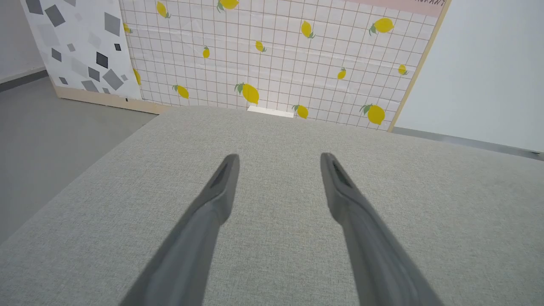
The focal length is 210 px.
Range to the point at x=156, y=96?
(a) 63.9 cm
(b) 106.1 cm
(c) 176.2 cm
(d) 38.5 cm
b
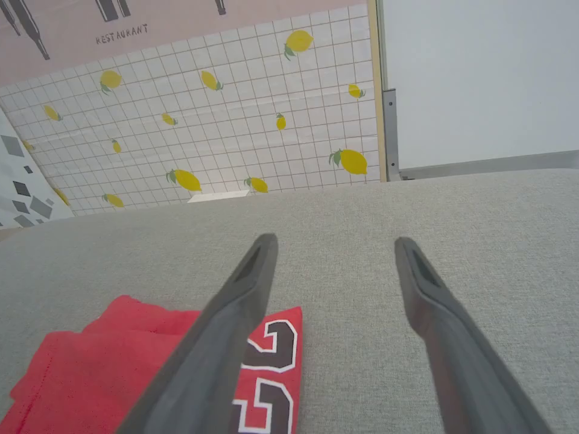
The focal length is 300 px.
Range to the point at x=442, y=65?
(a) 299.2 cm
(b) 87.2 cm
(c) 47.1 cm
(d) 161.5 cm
b
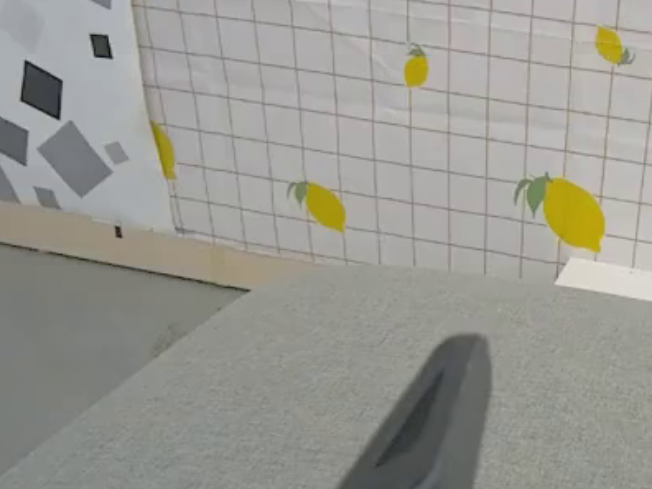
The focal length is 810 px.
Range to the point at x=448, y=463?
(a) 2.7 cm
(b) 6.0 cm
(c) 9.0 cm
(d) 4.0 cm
c
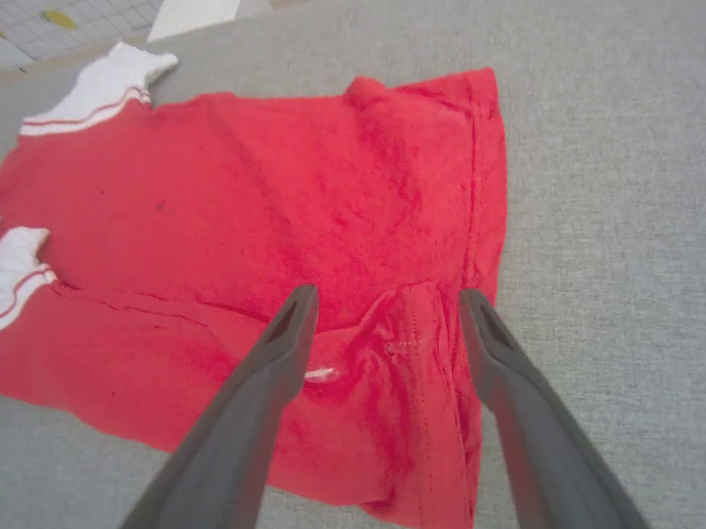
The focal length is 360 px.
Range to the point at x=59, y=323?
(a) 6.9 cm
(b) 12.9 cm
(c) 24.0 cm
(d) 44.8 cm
c
